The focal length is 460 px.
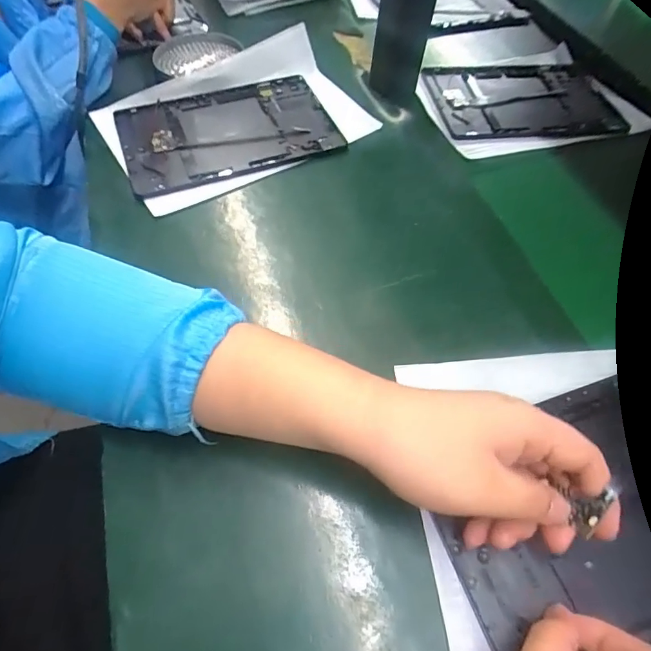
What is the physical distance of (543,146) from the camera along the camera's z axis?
560 millimetres

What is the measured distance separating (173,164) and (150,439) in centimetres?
30.9

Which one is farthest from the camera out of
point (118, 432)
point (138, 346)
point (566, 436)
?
point (118, 432)

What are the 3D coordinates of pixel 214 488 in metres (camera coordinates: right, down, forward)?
(-0.076, 0.113, 0.318)

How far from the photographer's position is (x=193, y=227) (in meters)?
0.45

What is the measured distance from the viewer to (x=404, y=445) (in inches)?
10.12

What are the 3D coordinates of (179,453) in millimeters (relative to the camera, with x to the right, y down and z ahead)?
(-102, 89, 322)

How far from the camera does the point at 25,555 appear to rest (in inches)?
14.32

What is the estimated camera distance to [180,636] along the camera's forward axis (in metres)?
0.28

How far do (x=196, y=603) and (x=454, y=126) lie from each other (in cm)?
56.3

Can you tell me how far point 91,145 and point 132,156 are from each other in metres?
0.07

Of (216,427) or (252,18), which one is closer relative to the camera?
(216,427)

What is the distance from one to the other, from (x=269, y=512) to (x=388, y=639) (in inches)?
4.07

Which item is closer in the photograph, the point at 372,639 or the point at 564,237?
the point at 372,639

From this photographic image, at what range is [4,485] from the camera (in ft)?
1.19

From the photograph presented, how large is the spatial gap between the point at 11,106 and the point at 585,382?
2.012 ft

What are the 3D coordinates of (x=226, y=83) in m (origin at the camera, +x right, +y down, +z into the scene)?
(-0.122, -0.297, 0.566)

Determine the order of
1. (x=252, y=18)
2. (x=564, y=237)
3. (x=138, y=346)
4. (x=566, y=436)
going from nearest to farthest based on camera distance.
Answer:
1. (x=566, y=436)
2. (x=138, y=346)
3. (x=564, y=237)
4. (x=252, y=18)

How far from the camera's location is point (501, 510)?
0.808 ft

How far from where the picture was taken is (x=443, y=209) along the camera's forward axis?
465mm

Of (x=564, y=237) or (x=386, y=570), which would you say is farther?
(x=564, y=237)

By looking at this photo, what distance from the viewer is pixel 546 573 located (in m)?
0.29

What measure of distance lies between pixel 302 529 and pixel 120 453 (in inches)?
5.34
